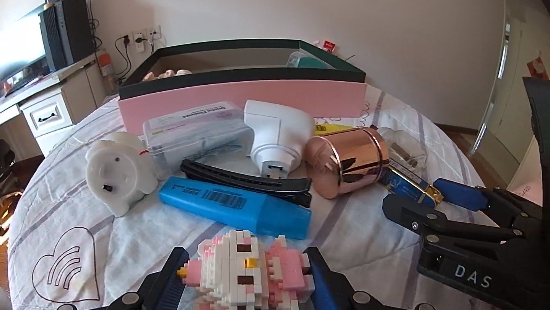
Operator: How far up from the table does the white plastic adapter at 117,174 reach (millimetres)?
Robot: 45
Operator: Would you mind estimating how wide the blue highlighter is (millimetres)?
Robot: 24
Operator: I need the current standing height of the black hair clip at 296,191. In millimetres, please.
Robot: 20
